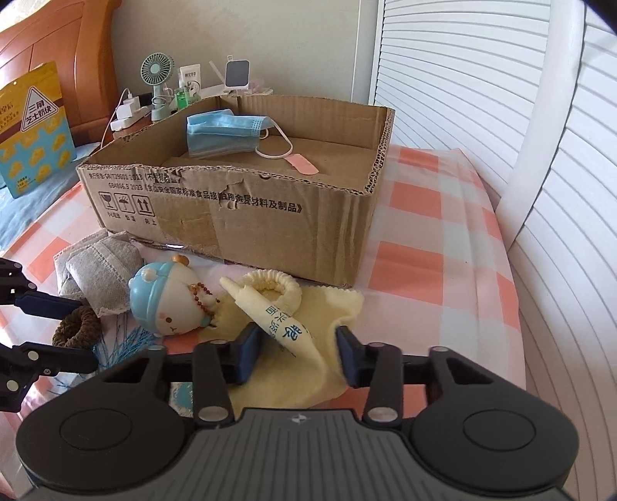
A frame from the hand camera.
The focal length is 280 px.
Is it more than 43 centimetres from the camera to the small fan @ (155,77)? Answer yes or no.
Yes.
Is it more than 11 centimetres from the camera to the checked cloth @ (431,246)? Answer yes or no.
Yes.
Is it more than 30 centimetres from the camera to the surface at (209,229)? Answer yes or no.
No.
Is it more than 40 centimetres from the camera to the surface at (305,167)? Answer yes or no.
No.
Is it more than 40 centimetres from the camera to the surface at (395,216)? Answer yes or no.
No.
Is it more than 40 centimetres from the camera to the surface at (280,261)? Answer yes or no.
No.
